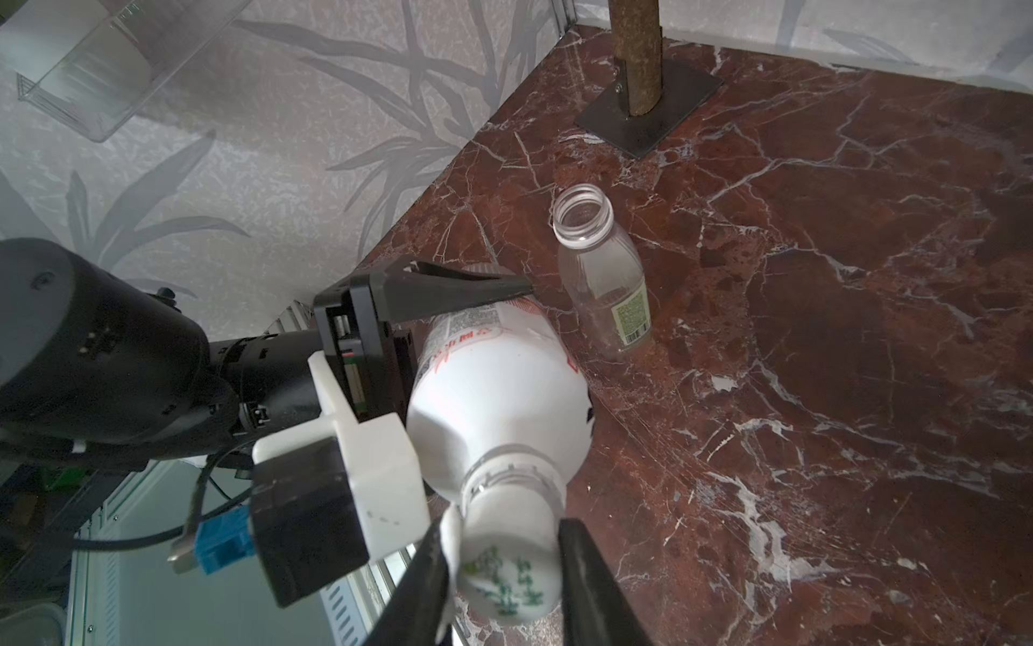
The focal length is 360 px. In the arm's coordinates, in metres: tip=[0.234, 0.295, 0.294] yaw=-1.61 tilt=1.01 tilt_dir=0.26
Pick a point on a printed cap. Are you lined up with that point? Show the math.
Printed cap: at (506, 576)
Spot straight below the gripper: (507, 532)
Gap right in the image ≈ 0.005 m
Gap up in the image ≈ -0.008 m
Image right, in the arm's axes = (cos(yaw), sin(yaw)) = (cos(-1.61), sin(-1.61)) = (-0.039, -0.999)
Image up, in the arm's axes = (-sin(yaw), cos(yaw)) = (0.999, -0.039)
Move = gap right * image right + gap up * image up = 0.005 * (-0.039, -0.999) + (-0.008) * (0.999, -0.039) = (-0.008, -0.005) m
Target = tip + move = (0.234, 0.295) + (-0.008, -0.005) = (0.226, 0.290) m
Length of the move = sqrt((-0.008)^2 + (-0.005)^2) = 0.009 m
Lined up (within 0.02 m)? 0.009 < 0.02, so yes
